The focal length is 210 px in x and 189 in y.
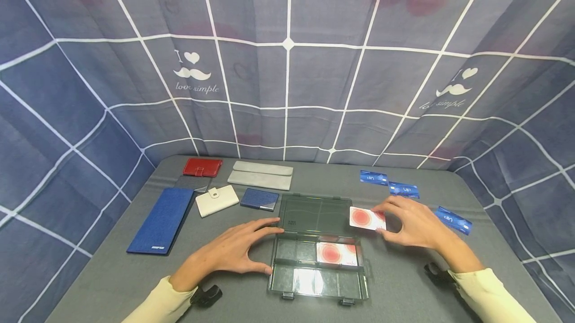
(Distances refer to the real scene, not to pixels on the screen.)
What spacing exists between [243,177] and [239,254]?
270mm

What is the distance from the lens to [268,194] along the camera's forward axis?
599 millimetres

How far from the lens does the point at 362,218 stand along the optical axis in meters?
0.498

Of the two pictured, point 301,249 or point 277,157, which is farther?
point 277,157

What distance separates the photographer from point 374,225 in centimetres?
48.7

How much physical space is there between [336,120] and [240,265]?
0.450 metres

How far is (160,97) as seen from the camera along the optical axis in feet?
1.787

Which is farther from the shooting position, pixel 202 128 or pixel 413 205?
pixel 202 128

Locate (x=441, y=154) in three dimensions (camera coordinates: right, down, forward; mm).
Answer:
(478, -25, 653)

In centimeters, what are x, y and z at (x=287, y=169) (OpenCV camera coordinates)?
(-0.9, 3.0, 66.0)

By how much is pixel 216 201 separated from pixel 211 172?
0.125m

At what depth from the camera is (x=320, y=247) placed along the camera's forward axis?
0.500 m

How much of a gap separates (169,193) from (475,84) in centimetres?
81.7

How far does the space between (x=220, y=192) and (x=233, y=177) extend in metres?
0.069

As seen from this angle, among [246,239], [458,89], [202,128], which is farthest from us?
[202,128]

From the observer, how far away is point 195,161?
2.194 feet

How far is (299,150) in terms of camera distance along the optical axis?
0.702 meters

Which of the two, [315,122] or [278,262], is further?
[315,122]

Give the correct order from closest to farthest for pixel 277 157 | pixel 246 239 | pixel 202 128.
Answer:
pixel 246 239
pixel 202 128
pixel 277 157

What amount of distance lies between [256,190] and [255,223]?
0.461ft

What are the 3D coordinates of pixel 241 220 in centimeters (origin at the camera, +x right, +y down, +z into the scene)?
(-13.0, 17.6, 55.2)

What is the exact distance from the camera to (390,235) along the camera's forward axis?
0.452m

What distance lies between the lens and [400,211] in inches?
17.59
